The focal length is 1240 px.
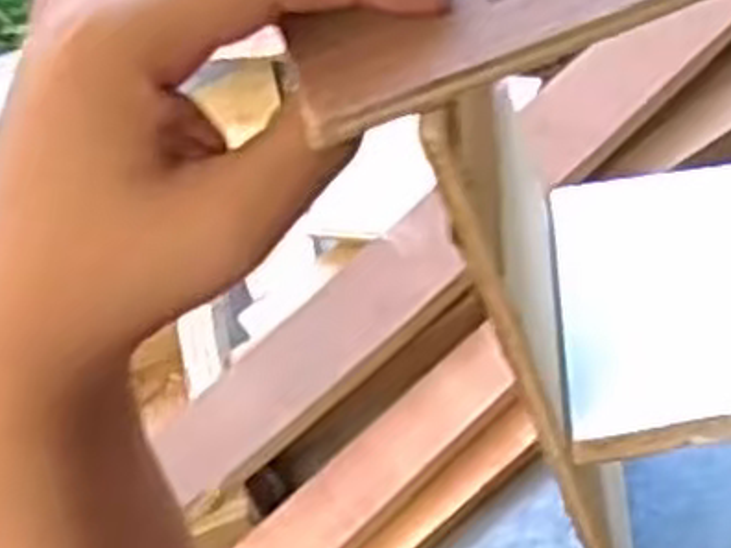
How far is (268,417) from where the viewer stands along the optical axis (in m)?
0.631

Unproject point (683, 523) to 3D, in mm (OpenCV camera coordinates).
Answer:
(149, 118, 580)

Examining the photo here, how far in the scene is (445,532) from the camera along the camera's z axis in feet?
1.995

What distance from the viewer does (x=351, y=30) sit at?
0.337m

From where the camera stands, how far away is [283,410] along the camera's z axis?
63.2cm

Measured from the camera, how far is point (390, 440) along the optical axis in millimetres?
625

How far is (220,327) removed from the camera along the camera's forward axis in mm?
694

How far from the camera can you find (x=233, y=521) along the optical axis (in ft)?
2.026

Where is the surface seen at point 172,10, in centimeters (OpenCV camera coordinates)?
(-4.5, -6.5, 31.5)

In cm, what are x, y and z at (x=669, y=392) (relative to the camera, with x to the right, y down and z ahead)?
(10.5, 4.2, 42.5)

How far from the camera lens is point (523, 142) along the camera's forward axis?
66.8 cm

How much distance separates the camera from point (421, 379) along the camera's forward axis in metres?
0.634
